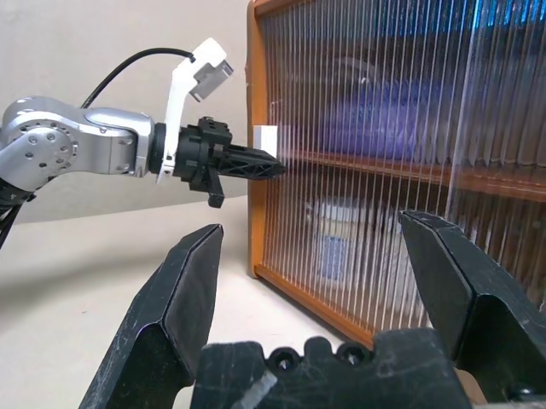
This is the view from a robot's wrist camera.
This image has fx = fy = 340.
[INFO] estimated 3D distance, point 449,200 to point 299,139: 14 centimeters.
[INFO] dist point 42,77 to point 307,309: 59 centimeters.
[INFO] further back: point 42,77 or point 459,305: Point 42,77.
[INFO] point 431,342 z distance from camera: 6 centimeters.
